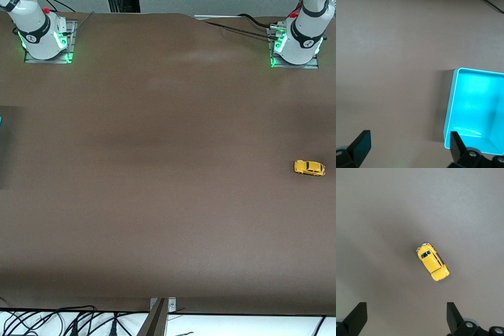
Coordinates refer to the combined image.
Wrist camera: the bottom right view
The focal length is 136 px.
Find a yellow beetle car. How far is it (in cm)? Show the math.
Pixel: (432, 261)
Endpoints: (421, 245), (444, 278)
Span in pixels = sqrt((444 - 421)**2 + (278 - 245)**2) = 40 px
Physical span ~ 10.6 cm
Depth = focal length * physical span / span in pixels = 136 * 10.6 / 40 = 36.0 cm
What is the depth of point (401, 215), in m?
0.357
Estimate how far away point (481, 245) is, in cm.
34.7
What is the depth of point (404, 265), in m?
0.391
